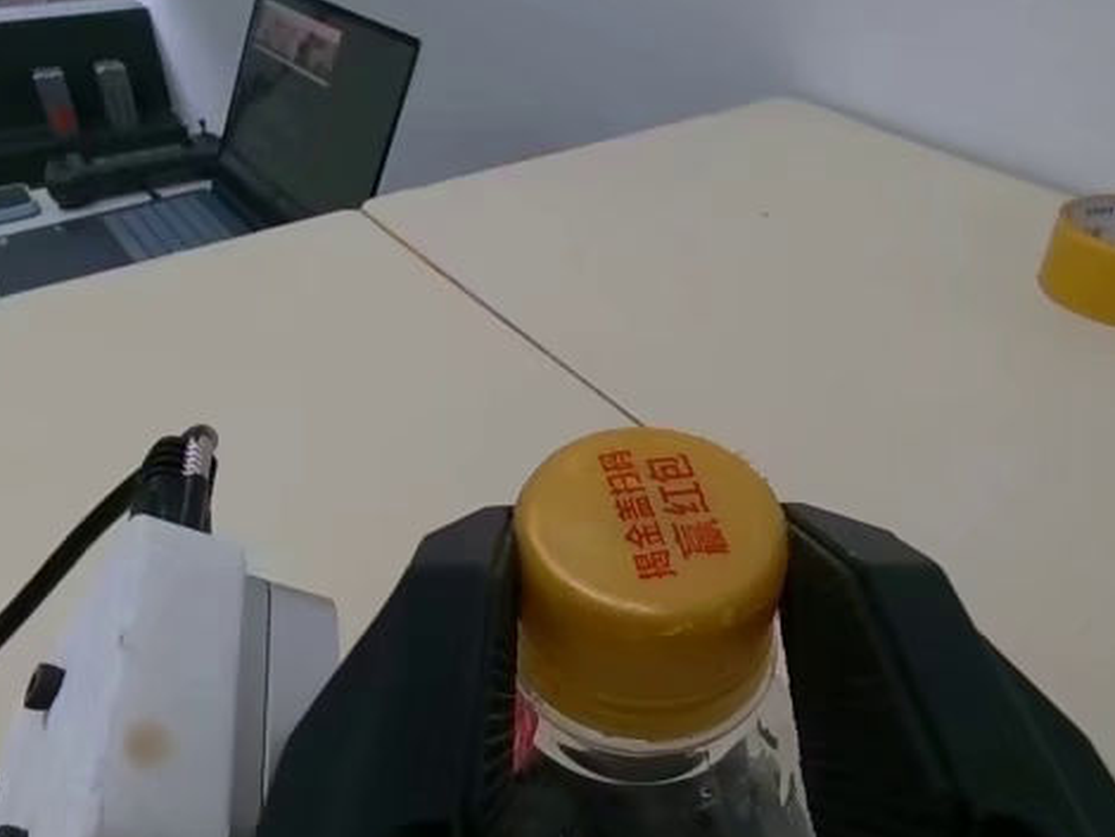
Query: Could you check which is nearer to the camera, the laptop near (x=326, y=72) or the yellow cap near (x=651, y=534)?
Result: The yellow cap.
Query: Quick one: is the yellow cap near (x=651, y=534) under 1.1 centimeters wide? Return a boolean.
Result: False
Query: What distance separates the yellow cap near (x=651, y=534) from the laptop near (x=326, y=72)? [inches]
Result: 37 inches.
